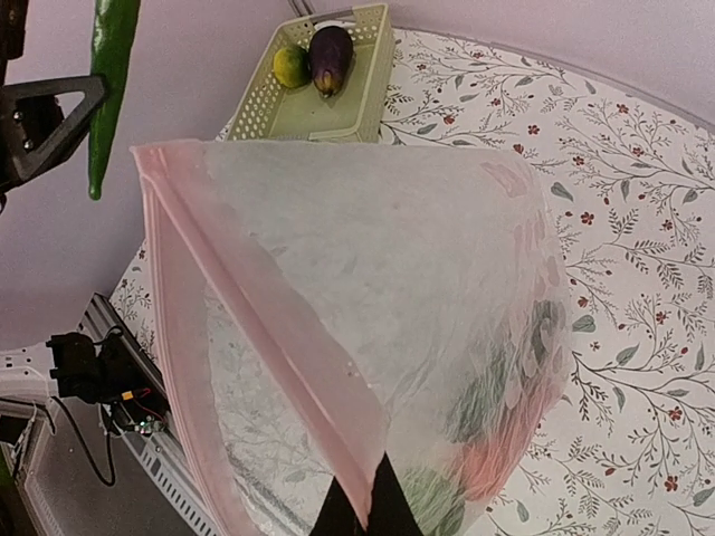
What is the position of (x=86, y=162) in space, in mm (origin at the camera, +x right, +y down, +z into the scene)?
(-455, -173, 507)

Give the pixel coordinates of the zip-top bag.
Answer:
(369, 257)

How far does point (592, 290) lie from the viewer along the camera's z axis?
0.36 m

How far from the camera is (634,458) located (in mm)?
283

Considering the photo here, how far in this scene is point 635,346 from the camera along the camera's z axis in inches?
12.69

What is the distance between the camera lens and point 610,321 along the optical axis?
34.1 centimetres

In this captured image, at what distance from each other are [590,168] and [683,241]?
0.15 meters

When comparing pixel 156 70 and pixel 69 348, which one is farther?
pixel 156 70

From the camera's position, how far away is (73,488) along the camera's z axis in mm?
490

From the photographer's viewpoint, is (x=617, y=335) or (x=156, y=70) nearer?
(x=617, y=335)

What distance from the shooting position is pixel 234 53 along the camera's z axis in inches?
25.06

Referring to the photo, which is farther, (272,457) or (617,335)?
(617,335)

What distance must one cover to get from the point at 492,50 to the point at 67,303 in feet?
2.86

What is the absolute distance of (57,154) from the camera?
183 millimetres

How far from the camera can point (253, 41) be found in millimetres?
657

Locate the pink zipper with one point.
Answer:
(268,324)

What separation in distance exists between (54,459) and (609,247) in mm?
1007

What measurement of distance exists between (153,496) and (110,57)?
0.56 m

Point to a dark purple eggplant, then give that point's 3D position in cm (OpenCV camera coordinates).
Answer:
(331,56), at (-4.4, -32.9, 53.5)

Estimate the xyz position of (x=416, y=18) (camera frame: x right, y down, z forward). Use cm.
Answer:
(10.2, -44.2, 57.6)
